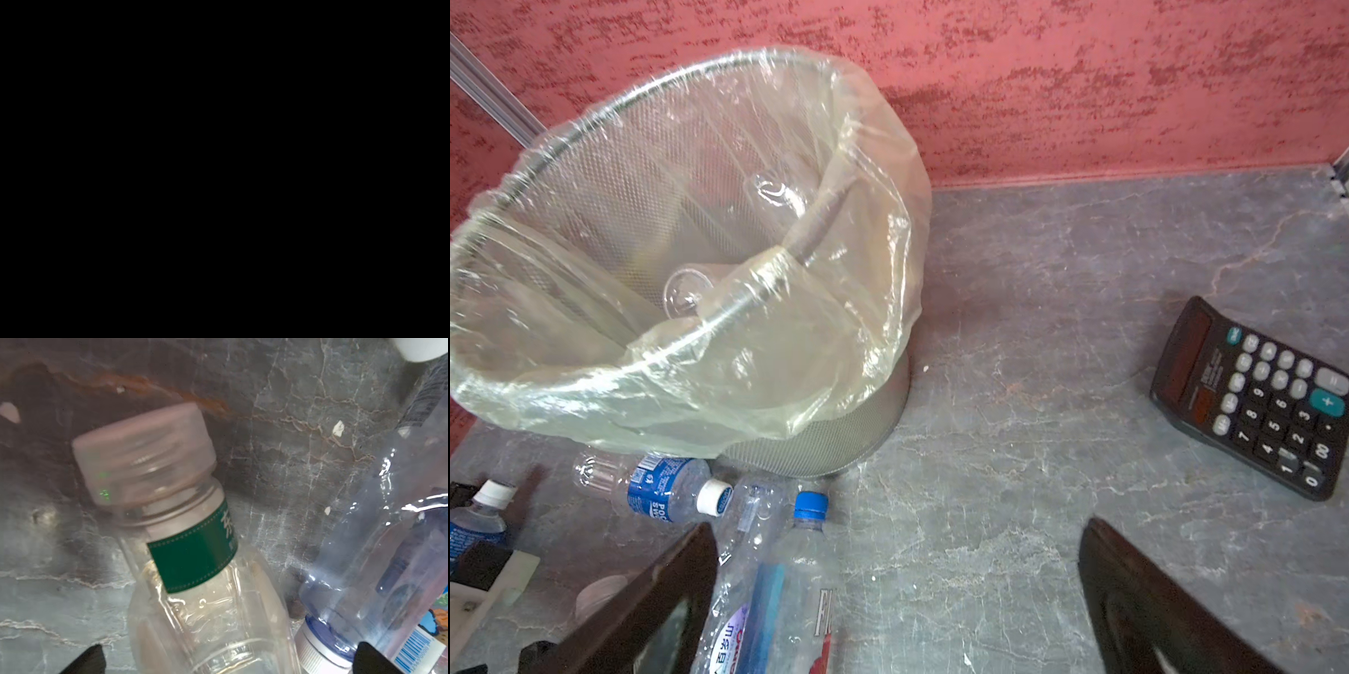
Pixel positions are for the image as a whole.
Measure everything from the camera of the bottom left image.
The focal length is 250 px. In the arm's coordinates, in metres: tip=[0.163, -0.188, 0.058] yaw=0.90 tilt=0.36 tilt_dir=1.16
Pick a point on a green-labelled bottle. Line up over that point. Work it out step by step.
Green-labelled bottle: pixel (195, 547)
Where the gripper would land: (199, 580)
Gap right in the picture: about -0.010 m
Gap up in the picture: about 0.045 m
Picture right, in the arm's axes = (cos(yaw), sin(yaw)) = (cos(0.90), sin(0.90)) = (0.622, 0.783)
Picture up, in the arm's axes = (-sin(yaw), cos(yaw)) = (-0.783, 0.622)
Move = gap right * picture right + gap up * picture up = -0.010 * (0.622, 0.783) + 0.045 * (-0.783, 0.622) = (-0.041, 0.020) m
Target = tip + move = (0.163, -0.188) + (-0.041, 0.020) = (0.122, -0.168) m
Distance to move = sqrt((-0.041)^2 + 0.020^2) = 0.046 m
Already lined up (within 0.02 m)? 0.046 >= 0.02, so no
